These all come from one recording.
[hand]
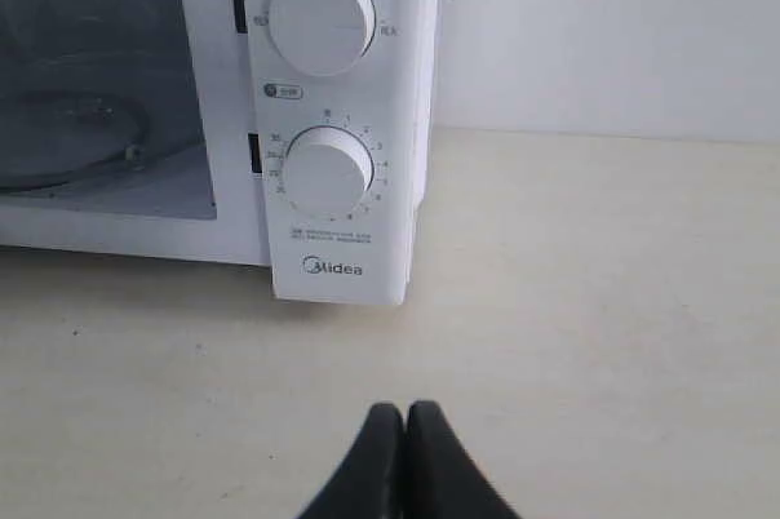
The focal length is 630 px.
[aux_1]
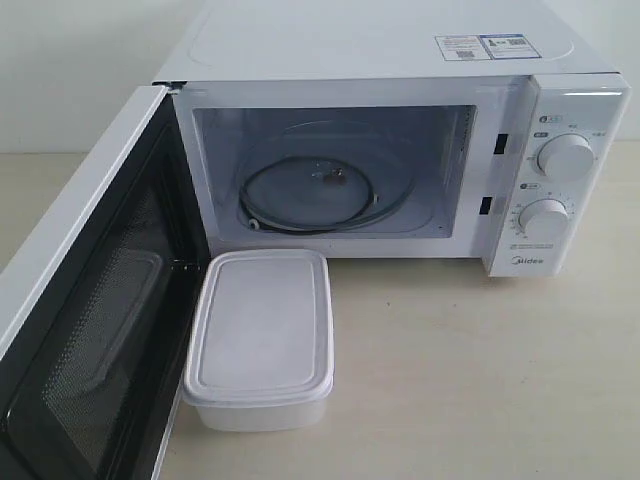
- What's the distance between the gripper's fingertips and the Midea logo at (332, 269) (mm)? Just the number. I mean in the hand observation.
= 257
